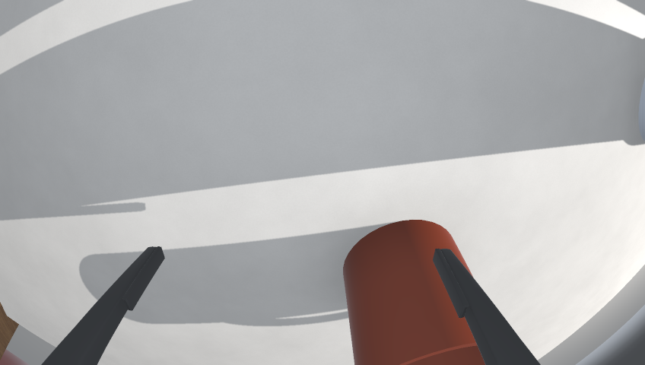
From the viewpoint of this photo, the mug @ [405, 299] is 5.2 in away.
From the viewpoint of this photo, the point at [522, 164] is 6.4 in away.
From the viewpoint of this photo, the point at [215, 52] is 4.9 in away.
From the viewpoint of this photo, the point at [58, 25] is 4.1 in away.
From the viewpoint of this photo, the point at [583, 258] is 8.8 in away.
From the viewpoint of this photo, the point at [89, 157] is 5.7 in away.
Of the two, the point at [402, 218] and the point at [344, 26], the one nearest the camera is the point at [344, 26].
